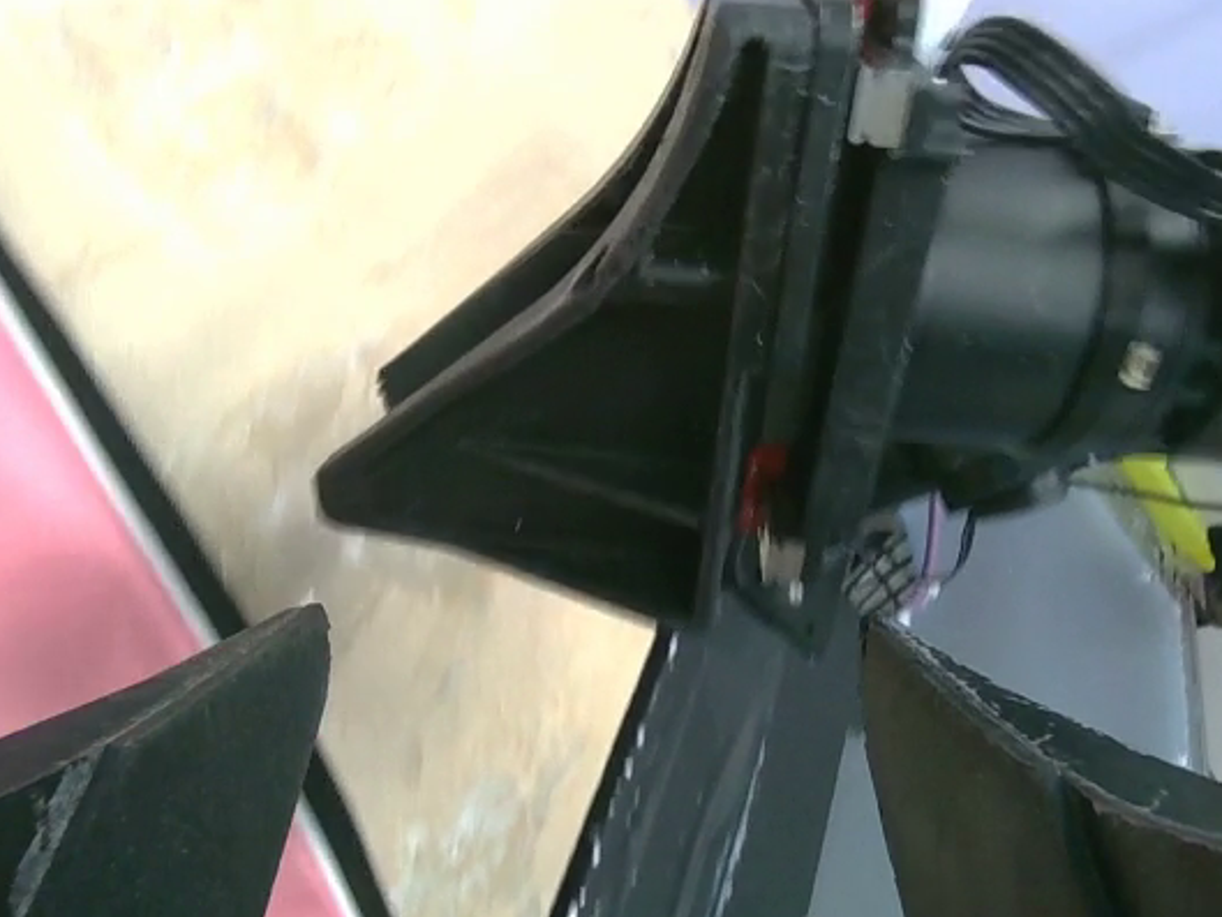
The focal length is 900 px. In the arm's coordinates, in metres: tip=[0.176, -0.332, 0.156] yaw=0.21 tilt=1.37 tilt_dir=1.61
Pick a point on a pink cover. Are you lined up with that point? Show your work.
Pink cover: pixel (35, 601)
Where the gripper would land if lowered vertically: (254, 755)
Gap right in the image ≈ -0.062 m
Gap up in the image ≈ 0.030 m
Image right, in the arm's axes = (cos(yaw), sin(yaw)) = (cos(0.21), sin(0.21)) = (0.978, 0.208)
Image up, in the arm's axes = (-sin(yaw), cos(yaw)) = (-0.208, 0.978)
Move = gap right × image right + gap up × image up = -0.062 × (0.978, 0.208) + 0.030 × (-0.208, 0.978) = (-0.067, 0.016) m
Target = tip + move = (0.176, -0.332) + (-0.067, 0.016) = (0.109, -0.316) m
Distance to move = √((-0.067)² + 0.016²) = 0.069 m
Lined up (within 0.02 m)? 0.069 ≥ 0.02, so no
